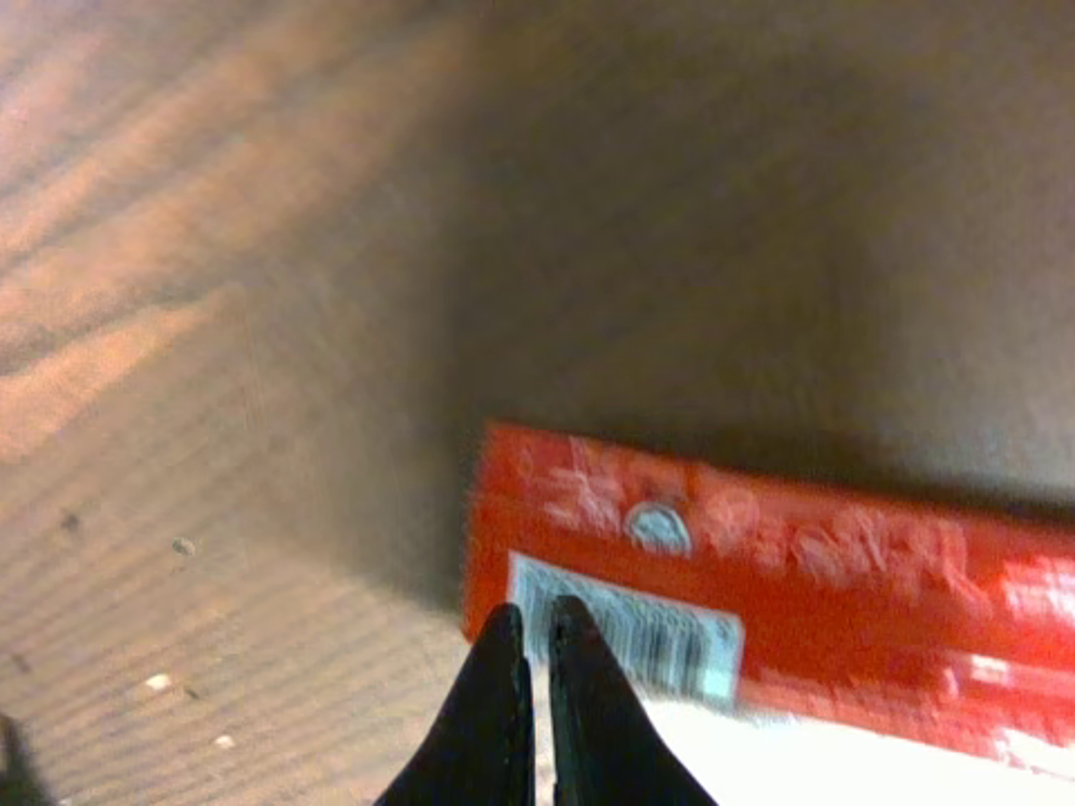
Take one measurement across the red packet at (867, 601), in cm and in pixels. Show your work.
Real span ≈ 2.6 cm
Edge pixels: (846, 723), (886, 501)
Span in pixels = √((886 − 846)² + (723 − 501)²) = 226 px
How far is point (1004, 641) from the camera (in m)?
0.077
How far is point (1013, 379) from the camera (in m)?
0.087
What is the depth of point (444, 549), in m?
0.116
